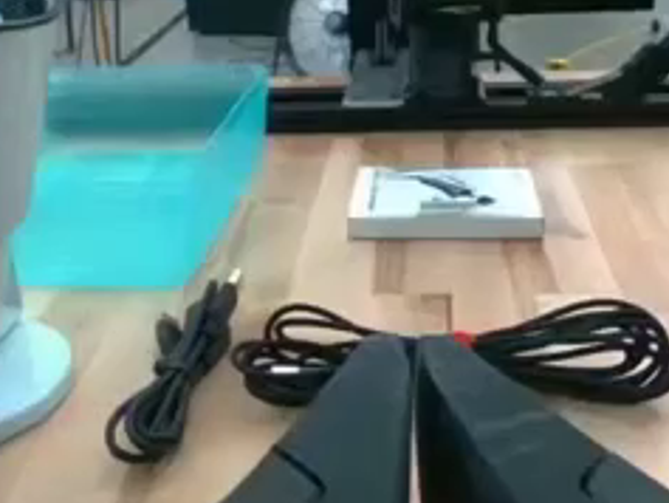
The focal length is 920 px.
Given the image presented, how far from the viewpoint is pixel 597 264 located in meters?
0.564

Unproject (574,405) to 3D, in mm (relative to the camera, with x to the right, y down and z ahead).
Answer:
(116, 74, 446)

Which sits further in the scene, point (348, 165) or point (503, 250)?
point (348, 165)

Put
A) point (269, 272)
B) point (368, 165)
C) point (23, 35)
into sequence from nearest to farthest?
point (23, 35) → point (269, 272) → point (368, 165)

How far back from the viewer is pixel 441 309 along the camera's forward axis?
1.745 ft

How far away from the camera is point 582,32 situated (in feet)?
2.701

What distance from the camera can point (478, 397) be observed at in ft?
0.286

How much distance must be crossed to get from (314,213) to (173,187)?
143 mm

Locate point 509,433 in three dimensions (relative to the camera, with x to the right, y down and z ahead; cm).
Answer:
(1.5, 1.5, 7.9)

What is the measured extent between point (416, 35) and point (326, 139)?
0.119 metres

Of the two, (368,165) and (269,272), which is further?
(368,165)

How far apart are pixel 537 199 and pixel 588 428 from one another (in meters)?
0.248

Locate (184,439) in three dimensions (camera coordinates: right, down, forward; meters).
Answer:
(-0.071, 0.088, 0.436)

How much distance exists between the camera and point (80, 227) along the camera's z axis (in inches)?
21.40

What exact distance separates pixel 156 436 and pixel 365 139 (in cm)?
40.1

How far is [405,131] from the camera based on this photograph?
2.579 ft

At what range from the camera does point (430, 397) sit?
89 mm

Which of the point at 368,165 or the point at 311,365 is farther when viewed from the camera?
the point at 368,165

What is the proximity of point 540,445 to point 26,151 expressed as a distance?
0.353 m

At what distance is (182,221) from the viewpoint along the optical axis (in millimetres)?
539

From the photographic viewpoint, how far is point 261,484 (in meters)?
0.069

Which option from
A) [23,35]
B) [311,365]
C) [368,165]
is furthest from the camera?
[368,165]

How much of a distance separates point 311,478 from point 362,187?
23.26 inches
